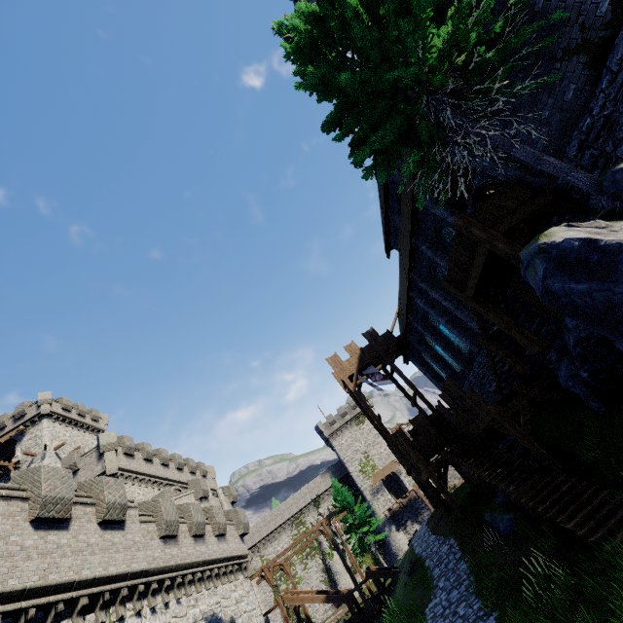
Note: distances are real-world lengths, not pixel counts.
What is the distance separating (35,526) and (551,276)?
16648mm

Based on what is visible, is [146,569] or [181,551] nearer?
[146,569]

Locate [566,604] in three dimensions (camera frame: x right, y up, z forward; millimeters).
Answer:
(6582, -7564, 8055)

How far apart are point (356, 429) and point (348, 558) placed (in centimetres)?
1887

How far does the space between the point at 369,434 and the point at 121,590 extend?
47638mm

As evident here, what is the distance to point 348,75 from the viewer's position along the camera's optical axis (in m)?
8.38

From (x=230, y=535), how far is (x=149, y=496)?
41.8 feet

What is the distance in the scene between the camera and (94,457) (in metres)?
28.3

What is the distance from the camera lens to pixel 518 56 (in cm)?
805

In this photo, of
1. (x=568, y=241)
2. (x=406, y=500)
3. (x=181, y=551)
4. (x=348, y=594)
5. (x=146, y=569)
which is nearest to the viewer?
(x=568, y=241)

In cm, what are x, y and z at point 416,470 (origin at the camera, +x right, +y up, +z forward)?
(659, -1003, 1962)

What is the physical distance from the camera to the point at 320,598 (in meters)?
26.3

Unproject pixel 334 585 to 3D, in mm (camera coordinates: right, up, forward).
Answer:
(3445, -41263, 46906)

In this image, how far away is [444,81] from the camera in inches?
310

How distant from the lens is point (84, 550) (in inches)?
458

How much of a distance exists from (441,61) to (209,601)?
25691 mm

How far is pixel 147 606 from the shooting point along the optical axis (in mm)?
13336

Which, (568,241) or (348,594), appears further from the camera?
(348,594)

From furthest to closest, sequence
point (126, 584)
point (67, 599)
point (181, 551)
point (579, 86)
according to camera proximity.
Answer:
point (181, 551), point (126, 584), point (67, 599), point (579, 86)

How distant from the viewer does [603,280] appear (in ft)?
16.8

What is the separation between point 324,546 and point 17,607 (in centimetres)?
5086

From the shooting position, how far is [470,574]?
1238cm

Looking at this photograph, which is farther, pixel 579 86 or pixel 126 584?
pixel 126 584
